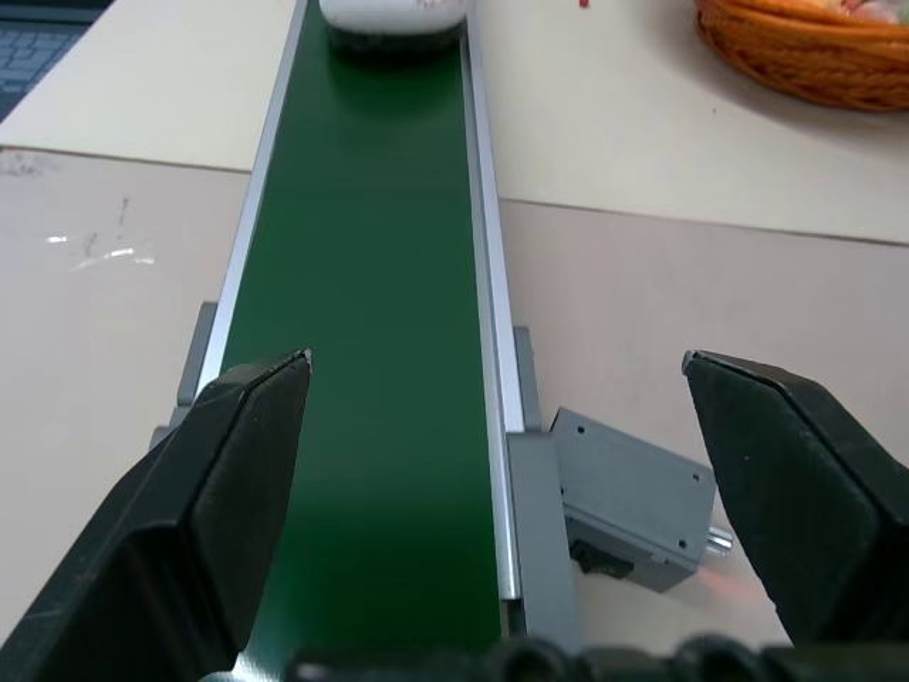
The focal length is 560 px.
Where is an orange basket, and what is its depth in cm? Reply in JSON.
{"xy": [818, 56], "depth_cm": 32.6}
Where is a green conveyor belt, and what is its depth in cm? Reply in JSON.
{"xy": [358, 276], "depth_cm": 18.1}
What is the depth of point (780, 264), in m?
0.287
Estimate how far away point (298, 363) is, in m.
0.099
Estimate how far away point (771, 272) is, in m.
0.283
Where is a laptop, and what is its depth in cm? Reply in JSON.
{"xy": [39, 29], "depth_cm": 52.9}
